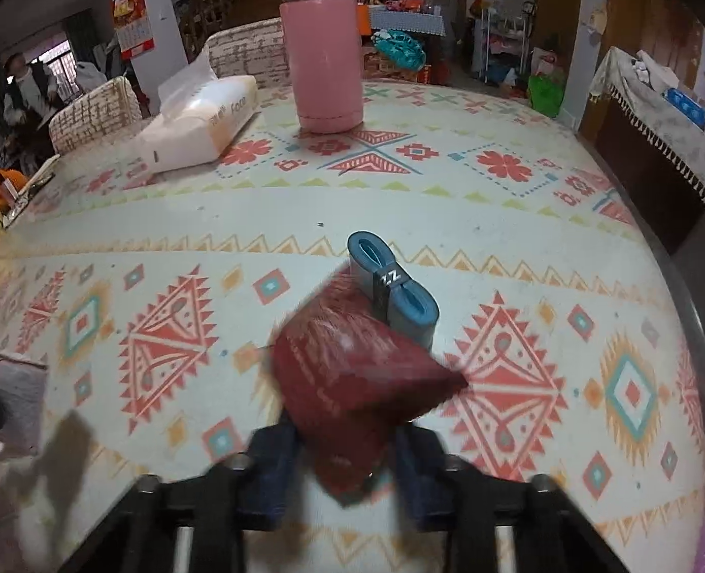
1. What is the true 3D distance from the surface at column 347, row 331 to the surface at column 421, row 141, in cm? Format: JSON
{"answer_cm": 23.6}
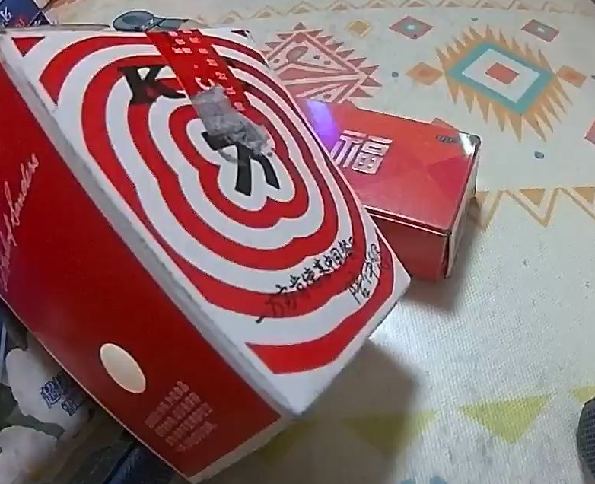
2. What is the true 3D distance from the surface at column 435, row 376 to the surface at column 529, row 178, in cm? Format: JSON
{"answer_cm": 7.9}
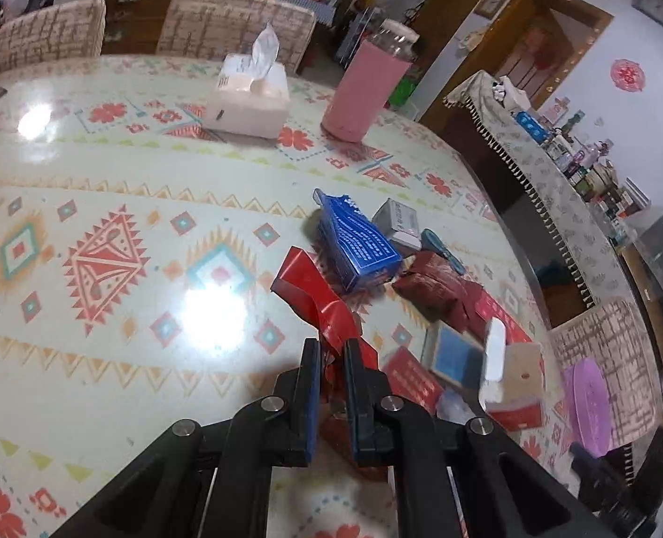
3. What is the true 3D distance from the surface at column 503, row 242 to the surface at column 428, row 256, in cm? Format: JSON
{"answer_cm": 26.2}
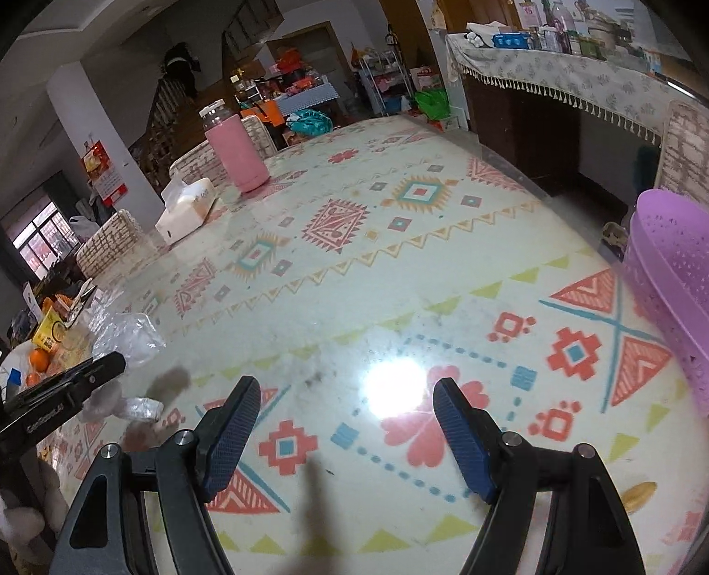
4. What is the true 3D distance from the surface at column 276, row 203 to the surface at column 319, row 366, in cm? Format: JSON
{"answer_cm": 28.6}
